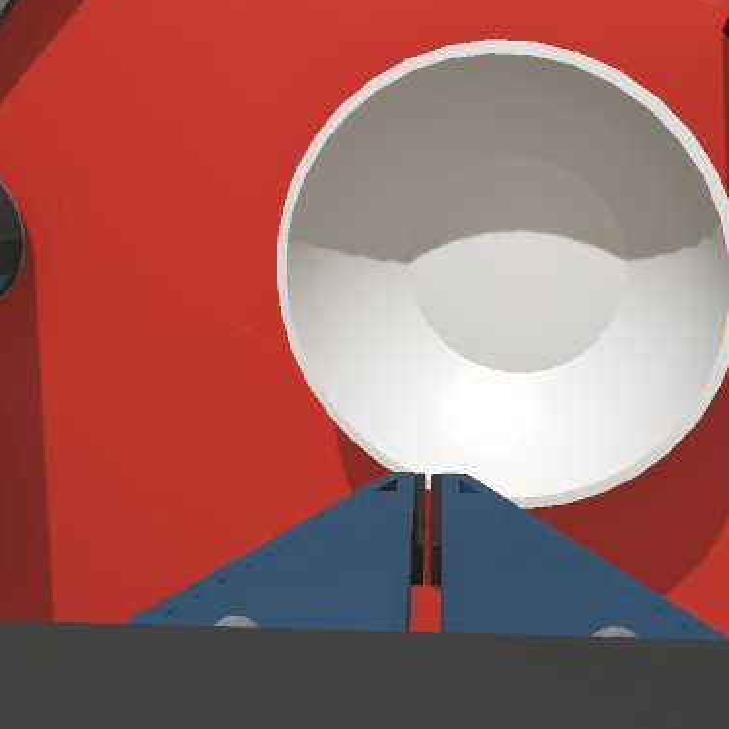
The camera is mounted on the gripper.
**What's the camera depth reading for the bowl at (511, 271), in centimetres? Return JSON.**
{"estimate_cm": 22.9}

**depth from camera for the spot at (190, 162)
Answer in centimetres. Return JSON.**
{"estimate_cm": 26.2}

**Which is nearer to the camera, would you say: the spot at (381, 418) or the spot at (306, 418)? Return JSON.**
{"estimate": "spot at (381, 418)"}

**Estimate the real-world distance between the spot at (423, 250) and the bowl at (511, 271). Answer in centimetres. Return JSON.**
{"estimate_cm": 2.7}

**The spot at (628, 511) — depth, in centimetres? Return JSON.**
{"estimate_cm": 24.1}

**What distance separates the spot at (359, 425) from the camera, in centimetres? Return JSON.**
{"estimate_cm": 22.9}

